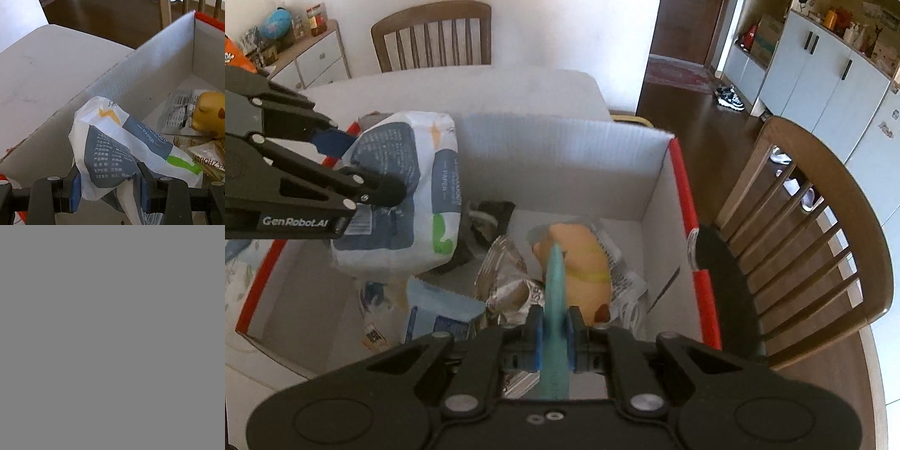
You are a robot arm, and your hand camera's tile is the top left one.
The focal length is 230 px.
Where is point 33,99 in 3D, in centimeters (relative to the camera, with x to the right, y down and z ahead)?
(-12.4, -2.1, 35.5)

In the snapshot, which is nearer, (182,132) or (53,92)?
(182,132)

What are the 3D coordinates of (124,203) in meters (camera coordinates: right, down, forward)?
(0.007, 0.053, 0.131)

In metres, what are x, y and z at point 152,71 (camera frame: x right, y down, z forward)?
(0.043, -0.044, 0.250)

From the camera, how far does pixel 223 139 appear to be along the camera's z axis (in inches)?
9.06

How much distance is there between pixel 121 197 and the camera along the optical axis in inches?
5.20

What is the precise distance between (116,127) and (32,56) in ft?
1.063

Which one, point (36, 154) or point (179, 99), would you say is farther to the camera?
point (179, 99)

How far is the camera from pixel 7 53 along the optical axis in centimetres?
44.7

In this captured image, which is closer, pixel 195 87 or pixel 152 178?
pixel 152 178

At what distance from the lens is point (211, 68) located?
0.290 m

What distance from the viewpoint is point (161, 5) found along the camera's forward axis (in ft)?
2.254

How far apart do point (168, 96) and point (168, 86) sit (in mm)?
15

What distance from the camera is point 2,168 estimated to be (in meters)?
0.173

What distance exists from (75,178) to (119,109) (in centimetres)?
7.3

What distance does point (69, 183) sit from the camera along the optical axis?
10.5cm

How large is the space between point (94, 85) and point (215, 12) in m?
0.623

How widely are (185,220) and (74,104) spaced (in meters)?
0.145

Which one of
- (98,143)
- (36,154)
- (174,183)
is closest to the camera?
(174,183)

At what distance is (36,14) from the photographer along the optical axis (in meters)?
1.120

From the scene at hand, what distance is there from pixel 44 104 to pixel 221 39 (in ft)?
0.850

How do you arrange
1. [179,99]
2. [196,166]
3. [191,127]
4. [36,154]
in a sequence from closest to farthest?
[196,166], [36,154], [191,127], [179,99]

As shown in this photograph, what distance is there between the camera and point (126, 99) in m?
0.243
